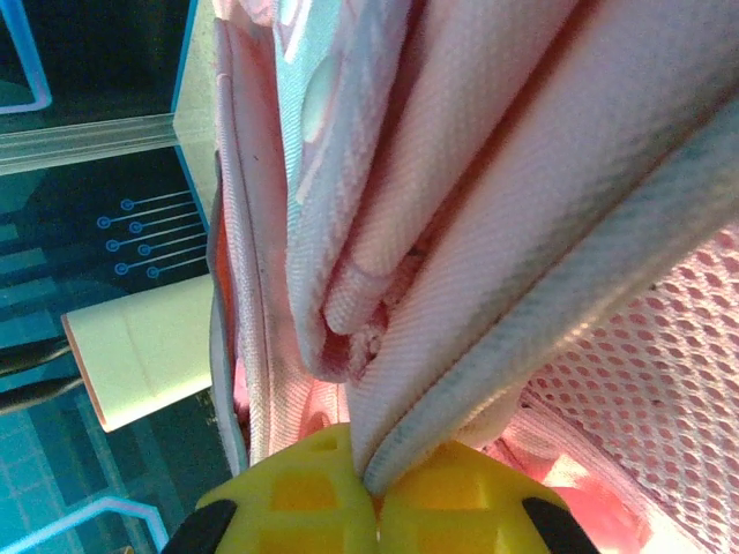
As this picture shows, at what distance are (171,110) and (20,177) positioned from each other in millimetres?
228

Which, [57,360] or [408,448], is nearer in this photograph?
[408,448]

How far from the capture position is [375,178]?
0.069 m

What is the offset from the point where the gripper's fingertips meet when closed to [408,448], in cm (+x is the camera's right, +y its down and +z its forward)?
(0.4, -1.1, -2.8)

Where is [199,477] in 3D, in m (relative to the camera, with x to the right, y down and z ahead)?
(-0.263, 0.299, 0.686)

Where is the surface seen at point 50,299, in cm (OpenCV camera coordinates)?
(-44.9, 2.5, 62.5)

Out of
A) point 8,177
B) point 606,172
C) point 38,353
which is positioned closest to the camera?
point 606,172

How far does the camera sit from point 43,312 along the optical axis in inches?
24.41

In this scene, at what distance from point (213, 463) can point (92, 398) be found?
0.308 metres

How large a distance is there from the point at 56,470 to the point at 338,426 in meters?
0.708

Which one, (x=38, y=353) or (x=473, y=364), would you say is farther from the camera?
(x=38, y=353)

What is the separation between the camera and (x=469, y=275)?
6.1cm

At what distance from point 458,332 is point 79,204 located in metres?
0.747

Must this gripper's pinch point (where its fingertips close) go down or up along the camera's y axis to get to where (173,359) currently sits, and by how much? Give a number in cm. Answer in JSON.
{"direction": "down", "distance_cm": 4.9}

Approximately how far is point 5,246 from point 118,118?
23.7 cm

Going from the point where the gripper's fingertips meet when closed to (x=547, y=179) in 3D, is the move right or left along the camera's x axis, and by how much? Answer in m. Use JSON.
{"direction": "right", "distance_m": 0.020}

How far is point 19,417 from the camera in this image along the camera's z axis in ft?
1.950

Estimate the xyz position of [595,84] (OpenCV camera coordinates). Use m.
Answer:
(0.025, -0.022, 0.051)

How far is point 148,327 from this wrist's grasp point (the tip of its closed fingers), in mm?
453

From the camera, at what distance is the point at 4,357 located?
43.3 cm

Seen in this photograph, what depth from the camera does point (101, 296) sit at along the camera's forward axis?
0.654 metres

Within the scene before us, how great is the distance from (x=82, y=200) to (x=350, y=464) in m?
0.735

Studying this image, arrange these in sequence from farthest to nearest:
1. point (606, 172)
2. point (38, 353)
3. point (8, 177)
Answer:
point (8, 177)
point (38, 353)
point (606, 172)

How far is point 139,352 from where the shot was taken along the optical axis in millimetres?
469

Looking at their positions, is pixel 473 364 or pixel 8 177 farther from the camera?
pixel 8 177

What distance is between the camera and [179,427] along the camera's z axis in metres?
0.682

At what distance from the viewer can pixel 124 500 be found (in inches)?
25.09
